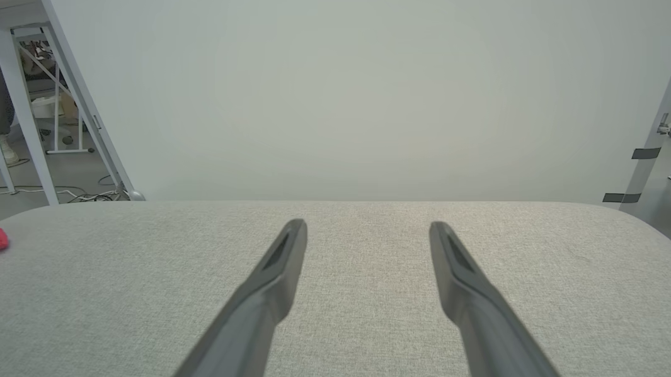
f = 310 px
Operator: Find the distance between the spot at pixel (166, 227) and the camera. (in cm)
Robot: 44.8
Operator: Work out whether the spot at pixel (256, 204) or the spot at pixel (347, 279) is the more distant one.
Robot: spot at pixel (256, 204)
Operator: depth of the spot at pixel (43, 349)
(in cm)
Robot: 27.6
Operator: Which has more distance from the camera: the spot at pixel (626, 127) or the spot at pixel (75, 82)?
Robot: spot at pixel (75, 82)
